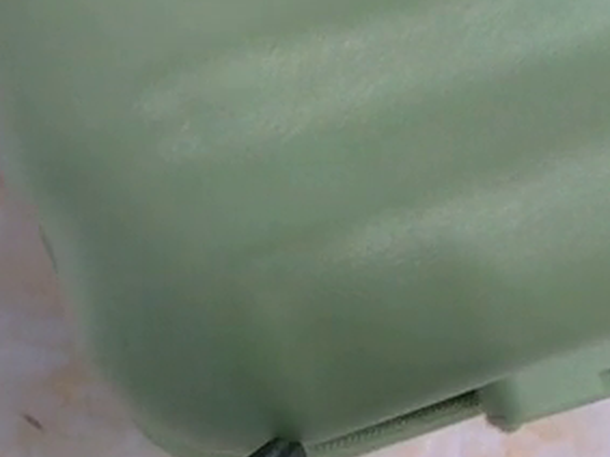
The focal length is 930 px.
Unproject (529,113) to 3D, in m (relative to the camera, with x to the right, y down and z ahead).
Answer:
(0.034, -0.017, 0.140)

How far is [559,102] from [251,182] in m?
0.05

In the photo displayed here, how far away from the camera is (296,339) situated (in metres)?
0.14

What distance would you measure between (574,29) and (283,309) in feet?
0.20

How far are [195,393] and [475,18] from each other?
7.1cm

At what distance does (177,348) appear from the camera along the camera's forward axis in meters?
0.15

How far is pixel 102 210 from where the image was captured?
0.15m

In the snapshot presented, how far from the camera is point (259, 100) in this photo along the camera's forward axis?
0.14 meters

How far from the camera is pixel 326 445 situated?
152 mm

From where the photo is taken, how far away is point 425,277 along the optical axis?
5.54 inches

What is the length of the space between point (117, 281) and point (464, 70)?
61 mm

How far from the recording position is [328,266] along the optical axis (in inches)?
5.55

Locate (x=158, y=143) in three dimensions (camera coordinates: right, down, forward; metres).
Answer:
(-0.020, -0.012, 0.142)

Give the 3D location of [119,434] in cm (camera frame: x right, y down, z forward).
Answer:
(-6.5, 7.4, 34.6)

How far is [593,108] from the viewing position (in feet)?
0.46

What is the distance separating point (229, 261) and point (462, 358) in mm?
38

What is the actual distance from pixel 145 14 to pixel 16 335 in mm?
235

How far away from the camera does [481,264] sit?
140 mm
